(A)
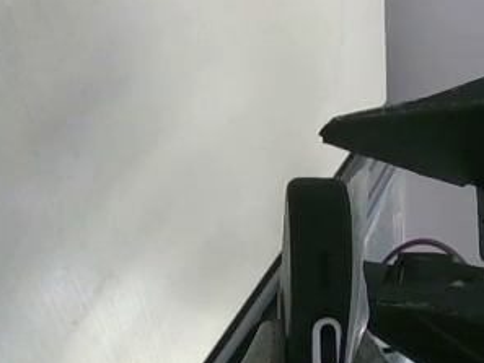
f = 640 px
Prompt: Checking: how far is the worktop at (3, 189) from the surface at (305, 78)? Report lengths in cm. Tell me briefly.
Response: That's roughly 30.8 centimeters.

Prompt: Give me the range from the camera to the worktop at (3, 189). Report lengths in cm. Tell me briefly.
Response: 25.7 centimeters, roughly.

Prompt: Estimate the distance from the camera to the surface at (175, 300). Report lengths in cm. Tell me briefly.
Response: Looks like 37.5 centimeters.

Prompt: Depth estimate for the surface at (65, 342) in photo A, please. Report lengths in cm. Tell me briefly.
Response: 29.2 centimeters from the camera.

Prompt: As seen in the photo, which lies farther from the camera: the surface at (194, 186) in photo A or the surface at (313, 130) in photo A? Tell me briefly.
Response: That's the surface at (313, 130) in photo A.

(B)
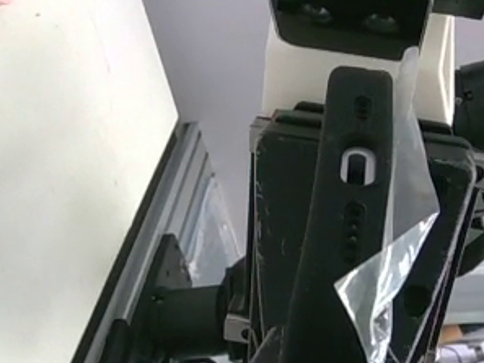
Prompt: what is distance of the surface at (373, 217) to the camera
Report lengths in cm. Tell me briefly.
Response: Maybe 10.0 centimeters.

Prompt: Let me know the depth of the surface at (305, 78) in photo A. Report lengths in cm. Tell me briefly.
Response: 51.8 centimeters.

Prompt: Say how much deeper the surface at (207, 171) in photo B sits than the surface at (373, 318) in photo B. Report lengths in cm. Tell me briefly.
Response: My estimate is 71.4 centimeters.

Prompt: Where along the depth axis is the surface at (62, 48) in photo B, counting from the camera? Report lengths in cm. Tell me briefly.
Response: It's about 49.5 centimeters away.

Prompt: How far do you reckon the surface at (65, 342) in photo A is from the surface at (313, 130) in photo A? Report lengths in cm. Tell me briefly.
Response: About 31.5 centimeters apart.

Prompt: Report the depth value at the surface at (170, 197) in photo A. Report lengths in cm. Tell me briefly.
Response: Its depth is about 36.1 centimeters.

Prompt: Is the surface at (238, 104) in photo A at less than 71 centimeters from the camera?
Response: Yep

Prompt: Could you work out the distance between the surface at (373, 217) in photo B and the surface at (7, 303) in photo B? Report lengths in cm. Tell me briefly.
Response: roughly 32.3 centimeters

